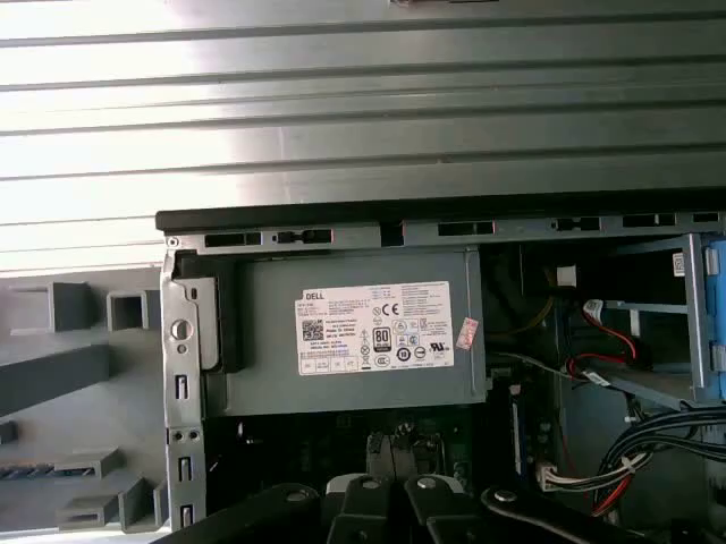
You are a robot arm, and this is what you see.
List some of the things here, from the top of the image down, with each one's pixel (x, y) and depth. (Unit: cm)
1. grey power supply unit: [271, 381]; 22.2 cm
2. black cable bundle: [644, 436]; 31.1 cm

